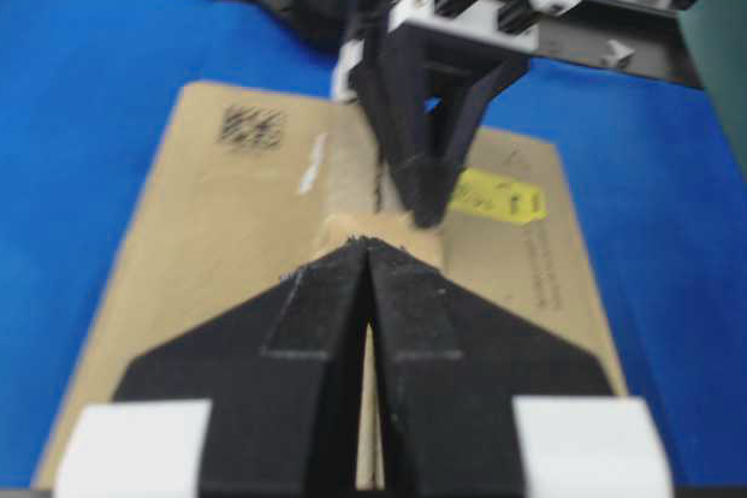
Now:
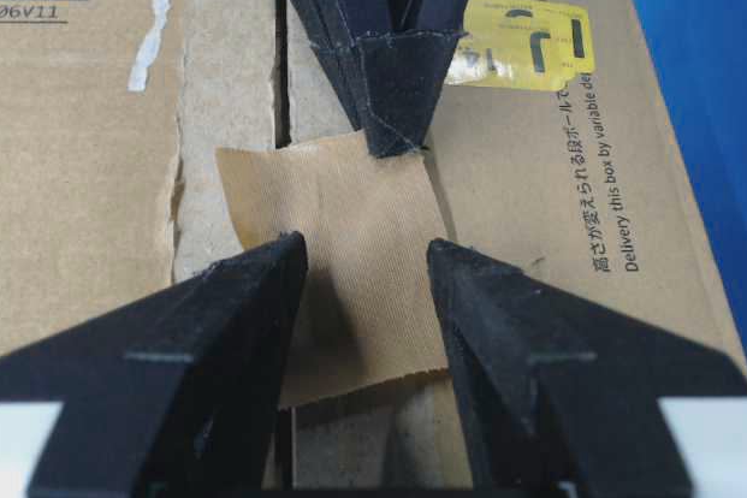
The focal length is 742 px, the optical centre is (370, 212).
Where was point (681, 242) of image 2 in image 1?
[585, 301]
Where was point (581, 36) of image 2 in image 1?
[538, 202]
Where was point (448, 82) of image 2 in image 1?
[462, 211]
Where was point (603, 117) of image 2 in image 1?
[547, 239]
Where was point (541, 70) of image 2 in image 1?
[515, 214]
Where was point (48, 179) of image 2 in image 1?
[258, 224]
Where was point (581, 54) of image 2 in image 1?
[538, 210]
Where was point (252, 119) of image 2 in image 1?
[362, 212]
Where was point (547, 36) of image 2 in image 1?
[519, 199]
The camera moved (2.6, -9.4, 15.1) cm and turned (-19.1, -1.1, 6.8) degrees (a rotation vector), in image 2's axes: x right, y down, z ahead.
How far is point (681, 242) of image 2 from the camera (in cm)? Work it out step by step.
Same point in image 1: (585, 301)
Lens distortion: small
Without the rotation = (585, 301) rotated by (19.1, 1.1, -6.8) degrees = (600, 23)
Shift in y = 23 - 242 = -219 px
Pixels from centre = 23 - 212 = -189 px
Depth = (focal length × move down - pixels from centre × move ahead) / shift = (742 × (-9.4) - (-189) × 15.1) / (-219) = (-6974.8 - (-2853.9)) / (-219) = -4120.9 / (-219) = 18.8 cm
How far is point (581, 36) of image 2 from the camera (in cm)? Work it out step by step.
Same point in image 1: (538, 202)
Lens distortion: small
Without the rotation = (538, 202) rotated by (19.1, 1.1, -6.8) degrees = (547, -79)
Shift in y = -79 - 36 = -115 px
Pixels from centre = -79 - 212 = -291 px
Depth = (focal length × move down - pixels from centre × move ahead) / shift = (742 × (-9.4) - (-291) × 15.1) / (-115) = (-6974.8 - (-4394.1)) / (-115) = -2580.7 / (-115) = 22.4 cm
